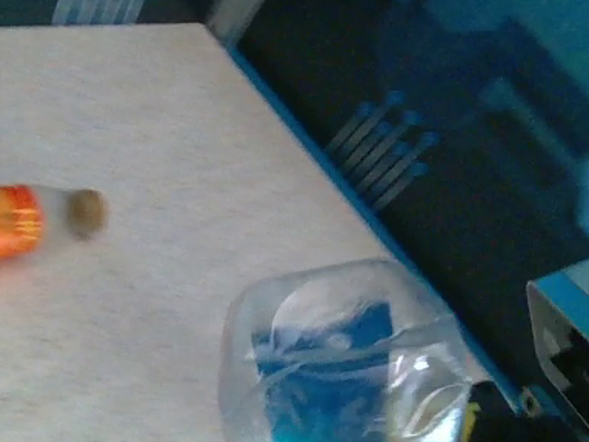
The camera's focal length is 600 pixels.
Quick one: depth of the spot at <526, 193> in inches? 29.6 inches
Quick one: depth of the spot at <489, 282> in inches? 31.5 inches
Quick one: depth of the spot at <569, 85> in inches? 27.5 inches
Quick one: depth of the spot at <357, 154> in inches? 34.4 inches
